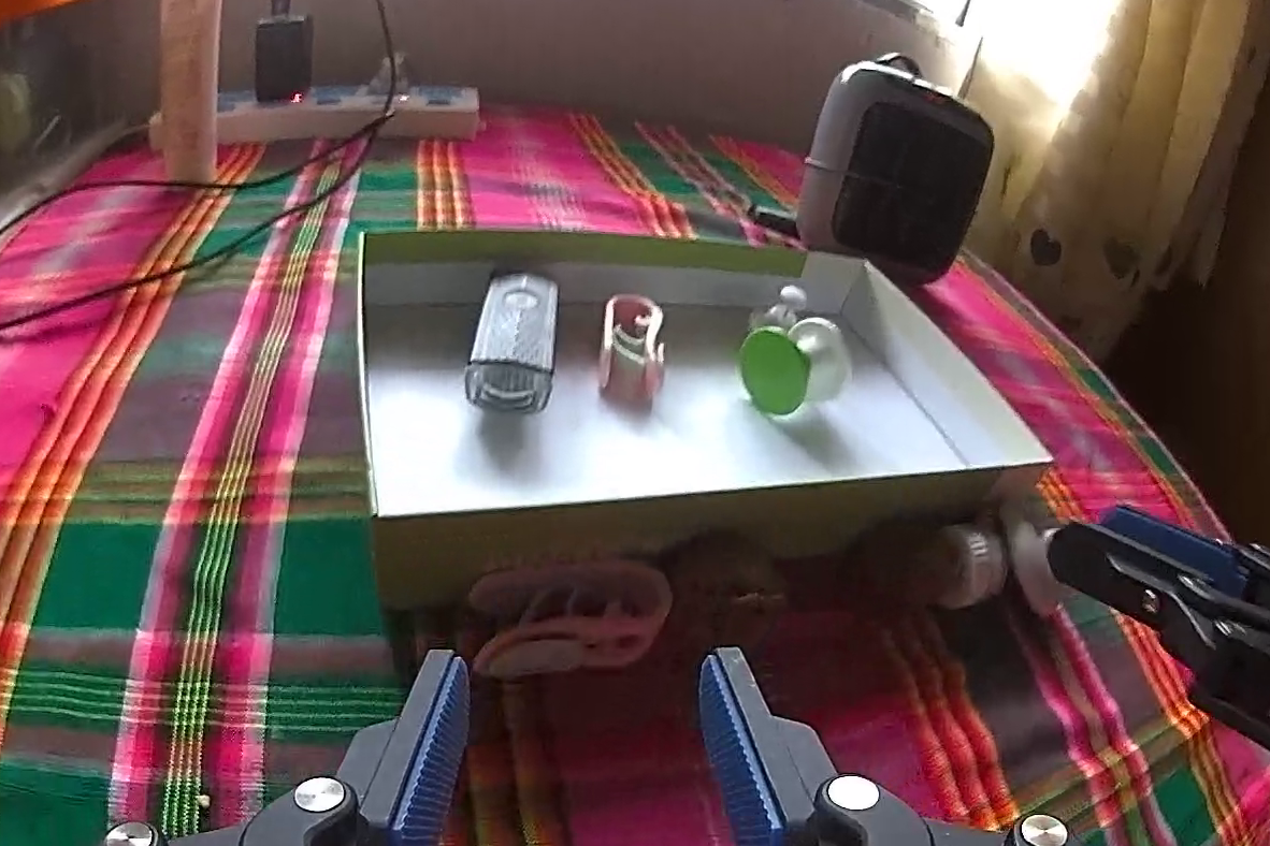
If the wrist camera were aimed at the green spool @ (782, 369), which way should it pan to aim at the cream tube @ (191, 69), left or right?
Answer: left
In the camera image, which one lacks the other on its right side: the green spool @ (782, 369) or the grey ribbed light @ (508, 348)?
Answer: the green spool
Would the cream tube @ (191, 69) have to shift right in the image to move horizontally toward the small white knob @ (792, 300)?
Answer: yes
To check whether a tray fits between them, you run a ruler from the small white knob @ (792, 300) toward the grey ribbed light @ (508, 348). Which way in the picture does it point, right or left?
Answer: left
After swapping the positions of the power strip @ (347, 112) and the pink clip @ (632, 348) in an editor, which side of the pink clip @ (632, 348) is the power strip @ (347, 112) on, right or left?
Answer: right
